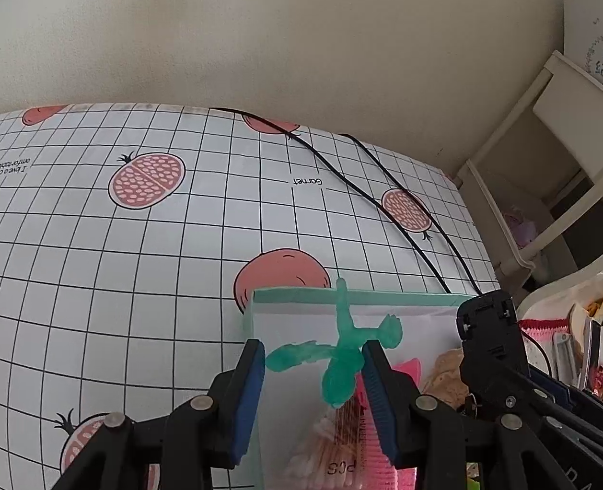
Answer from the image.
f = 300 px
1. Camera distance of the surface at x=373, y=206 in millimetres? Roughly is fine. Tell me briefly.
Relative to the camera, the surface at x=373, y=206 sits at a depth of 269mm.
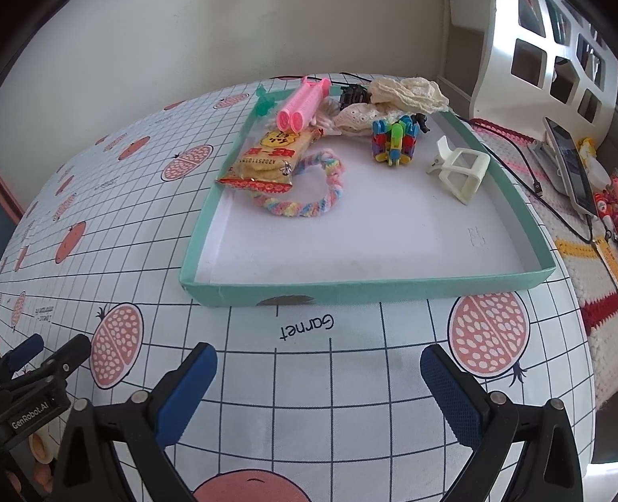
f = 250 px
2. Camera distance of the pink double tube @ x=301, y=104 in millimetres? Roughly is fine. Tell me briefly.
Relative to the camera, the pink double tube @ x=301, y=104 sits at a depth of 193mm.
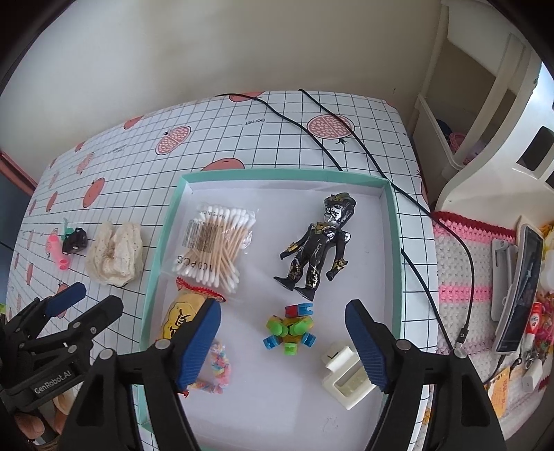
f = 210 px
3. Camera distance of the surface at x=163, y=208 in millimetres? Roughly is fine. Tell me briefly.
Relative to the camera, the surface at x=163, y=208 sits at a depth of 277mm.
